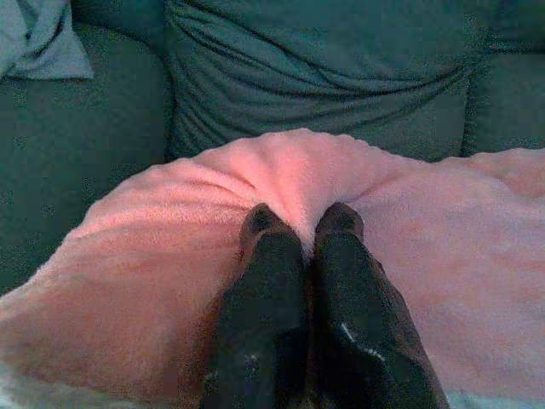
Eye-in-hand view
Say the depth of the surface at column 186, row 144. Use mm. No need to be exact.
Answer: ~514 millimetres
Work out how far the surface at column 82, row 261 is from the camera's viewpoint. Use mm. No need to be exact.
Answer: ~90 millimetres
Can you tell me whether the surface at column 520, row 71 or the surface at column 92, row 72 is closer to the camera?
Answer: the surface at column 92, row 72
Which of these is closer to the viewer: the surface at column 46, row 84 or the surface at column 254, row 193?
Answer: the surface at column 254, row 193
